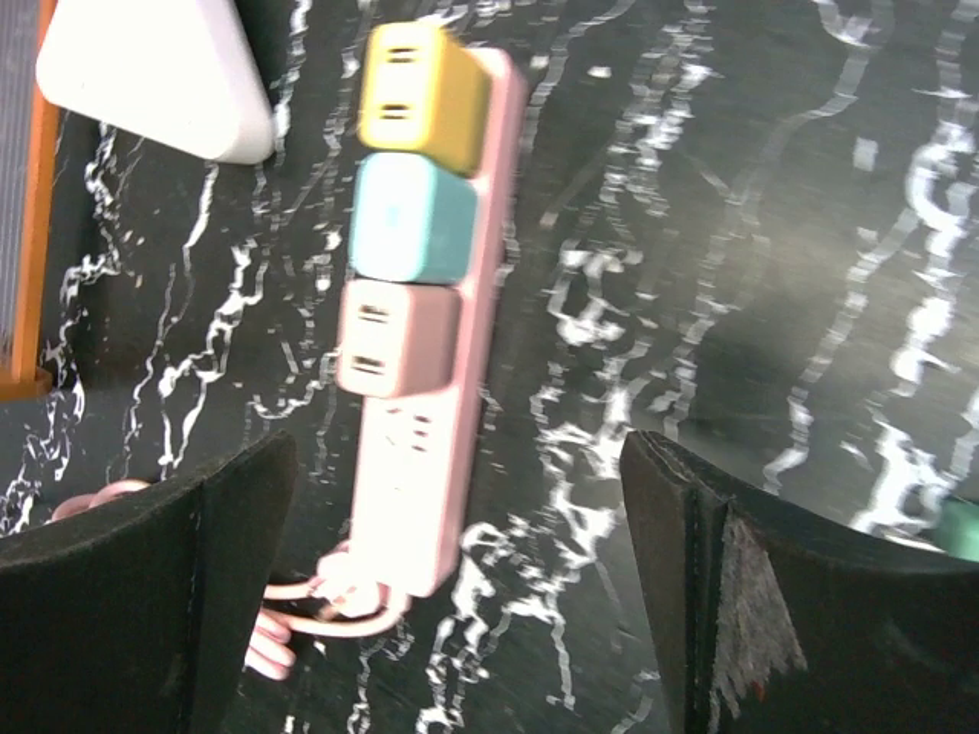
(1) hey, is the yellow plug to the right of the gripper right now?
Solution: no
(2) After the gripper moves 8 cm in its pointing direction, are the fingertips beyond the point level with the pink power strip?
Solution: yes
(3) Regarding the picture, is the pink power strip down or up from the yellow plug?
Solution: down
(4) Moving the gripper left: does that take it toward the pink power strip?
Solution: yes
